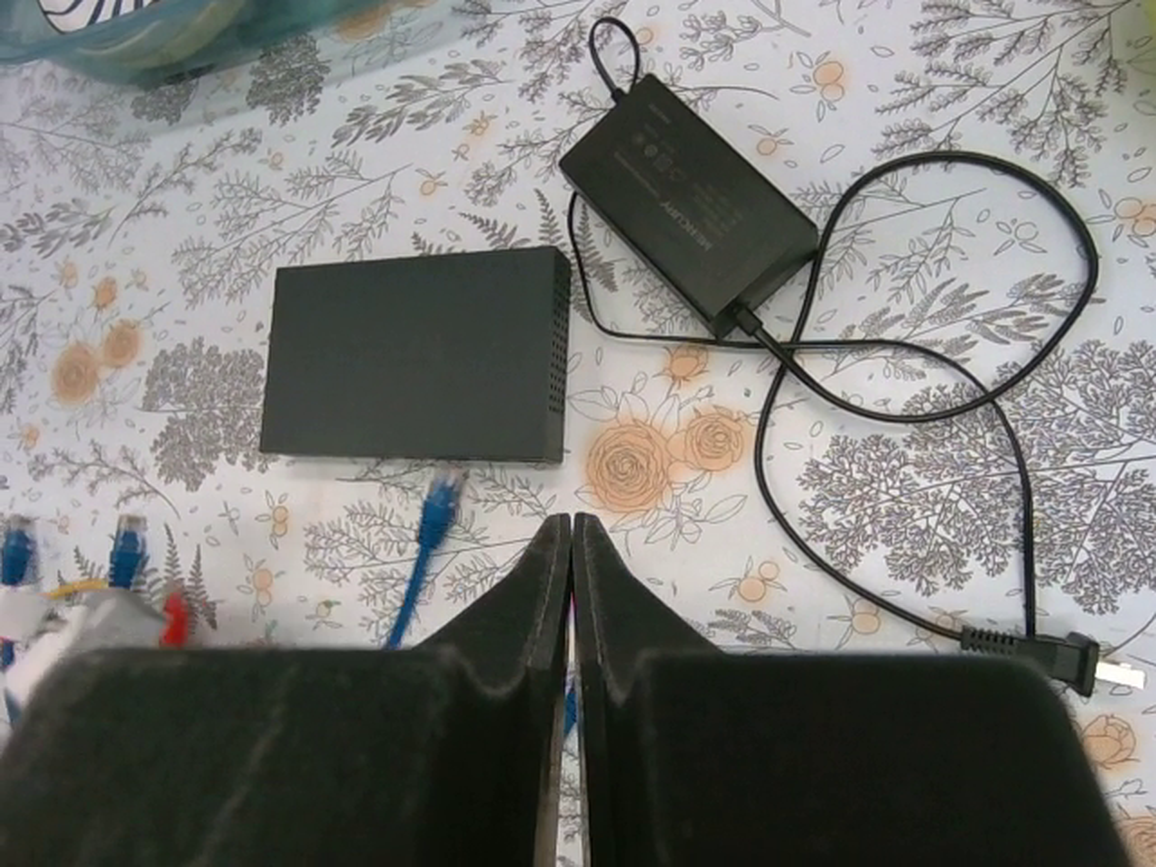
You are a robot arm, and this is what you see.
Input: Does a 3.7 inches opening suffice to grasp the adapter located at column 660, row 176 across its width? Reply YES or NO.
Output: YES
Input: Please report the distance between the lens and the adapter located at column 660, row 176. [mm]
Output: 304
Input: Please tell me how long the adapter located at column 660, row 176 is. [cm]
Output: 10.8
